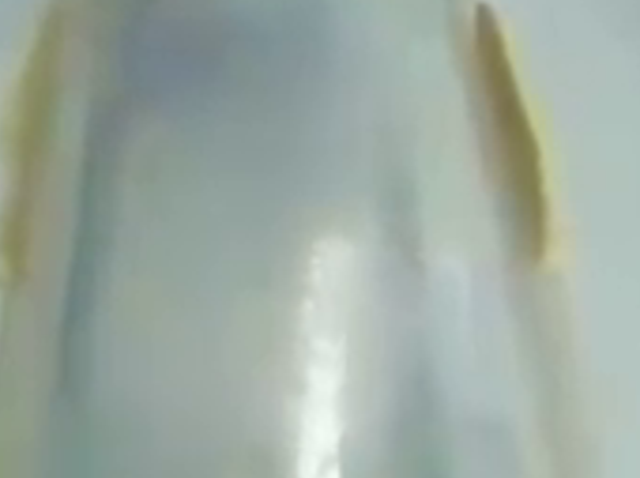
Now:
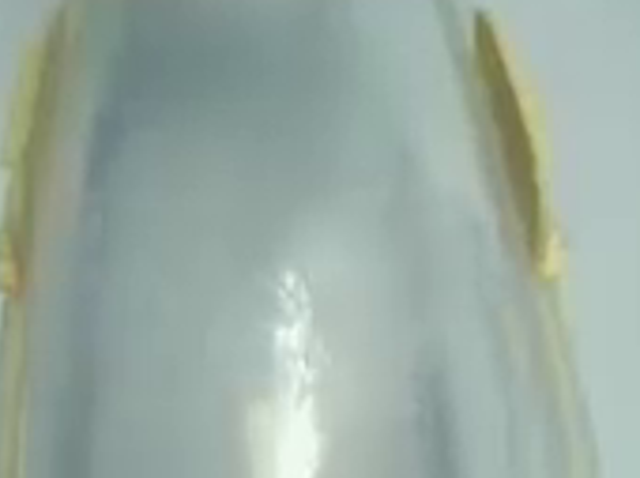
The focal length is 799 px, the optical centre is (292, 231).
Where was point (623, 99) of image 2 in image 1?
out of view
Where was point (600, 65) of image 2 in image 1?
[637, 176]
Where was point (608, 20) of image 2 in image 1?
out of view
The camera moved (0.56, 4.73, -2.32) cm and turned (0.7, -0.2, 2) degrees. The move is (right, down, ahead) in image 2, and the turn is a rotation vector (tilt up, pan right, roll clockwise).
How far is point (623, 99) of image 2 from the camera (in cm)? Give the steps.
In image 1: out of view, so can't triangulate
Depth by eye ≈ 30.6 cm
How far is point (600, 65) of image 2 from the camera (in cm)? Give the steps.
In image 1: (637, 176)
Lens distortion: too large to triangulate
Depth by eye ≈ 31.6 cm
